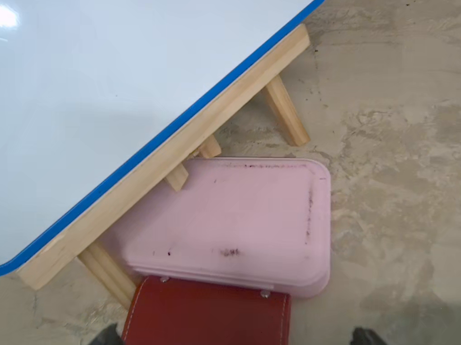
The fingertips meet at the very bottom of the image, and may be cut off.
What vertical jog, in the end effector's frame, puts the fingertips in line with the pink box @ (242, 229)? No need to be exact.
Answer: 4 centimetres down.
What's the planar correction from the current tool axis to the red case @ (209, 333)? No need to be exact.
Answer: 2 centimetres left, 7 centimetres down.
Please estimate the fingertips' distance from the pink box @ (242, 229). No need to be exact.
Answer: 11 centimetres.
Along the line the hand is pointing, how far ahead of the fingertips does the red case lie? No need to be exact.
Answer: 6 centimetres.
